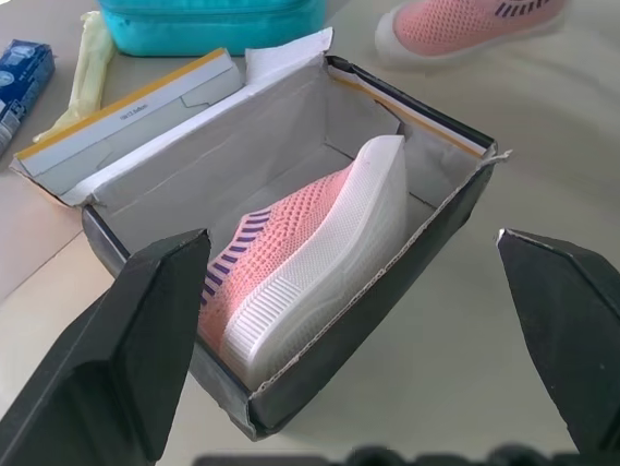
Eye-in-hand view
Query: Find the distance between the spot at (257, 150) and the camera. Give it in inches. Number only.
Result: 10.8
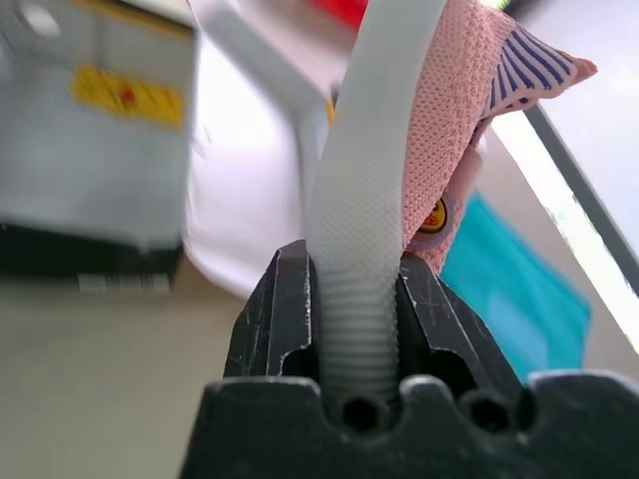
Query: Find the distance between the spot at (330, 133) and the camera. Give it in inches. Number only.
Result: 3.5
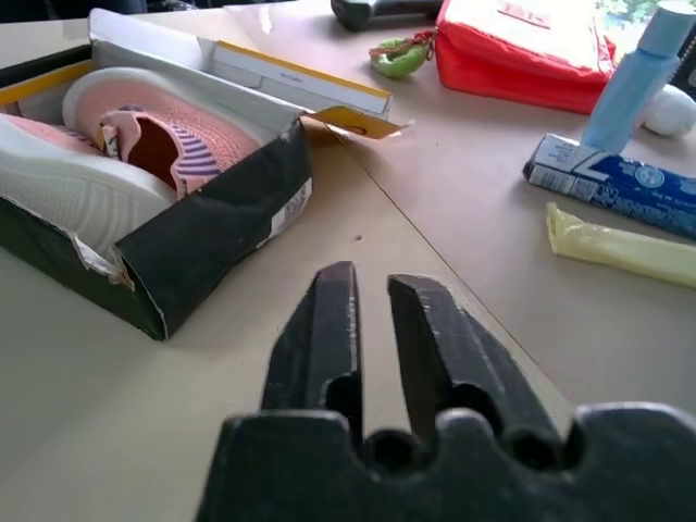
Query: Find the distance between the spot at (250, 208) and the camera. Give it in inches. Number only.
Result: 9.5
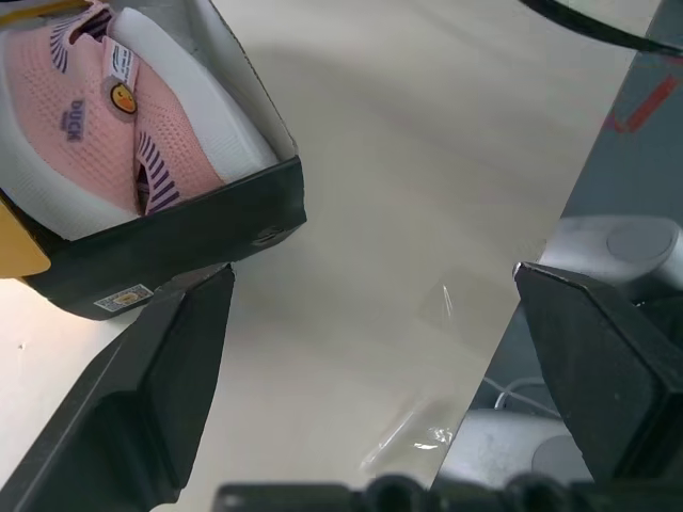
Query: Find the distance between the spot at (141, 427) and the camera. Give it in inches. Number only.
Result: 2.5
